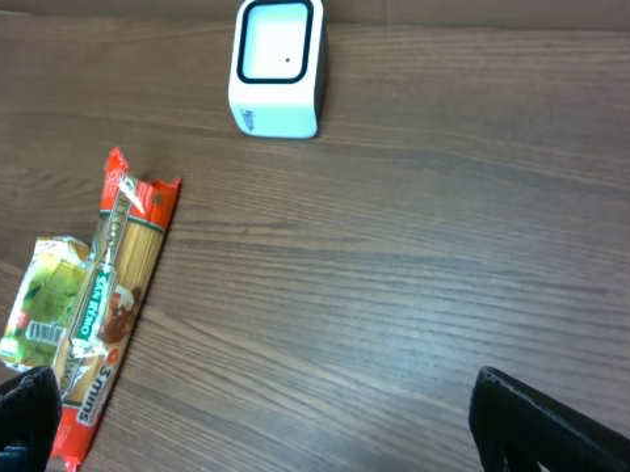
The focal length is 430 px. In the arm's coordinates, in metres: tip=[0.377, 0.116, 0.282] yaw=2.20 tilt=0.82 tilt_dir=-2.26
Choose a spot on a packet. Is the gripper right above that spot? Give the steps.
Packet: at (137, 202)
Where the gripper would land: (352, 393)
Error right in the picture ~ -0.197 m
Error up in the picture ~ 0.178 m
Picture right, in the arm's axes = (cos(yaw), sin(yaw)) = (cos(2.20), sin(2.20)) = (-0.589, 0.808)
Picture up, in the arm's axes = (-sin(yaw), cos(yaw)) = (-0.808, -0.589)
Move = error right * picture right + error up * picture up = -0.197 * (-0.589, 0.808) + 0.178 * (-0.808, -0.589) = (-0.028, -0.264) m
Goal = tip + move = (0.377, 0.116) + (-0.028, -0.264) = (0.349, -0.148) m
Distance to move = sqrt((-0.028)**2 + (-0.264)**2) = 0.265 m
Lined up (within 0.02 m)? 0.265 >= 0.02, so no
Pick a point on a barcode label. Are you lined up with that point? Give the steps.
Barcode label: at (46, 333)
Where the gripper would land: (352, 393)
Error right in the picture ~ -0.290 m
Error up in the picture ~ 0.052 m
Picture right, in the arm's axes = (cos(yaw), sin(yaw)) = (cos(2.20), sin(2.20)) = (-0.589, 0.808)
Picture up, in the arm's axes = (-sin(yaw), cos(yaw)) = (-0.808, -0.589)
Move = error right * picture right + error up * picture up = -0.290 * (-0.589, 0.808) + 0.052 * (-0.808, -0.589) = (0.129, -0.265) m
Goal = tip + move = (0.377, 0.116) + (0.129, -0.265) = (0.506, -0.149) m
Distance to move = sqrt(0.129**2 + (-0.265)**2) = 0.295 m
Lined up (within 0.02 m)? 0.295 >= 0.02, so no
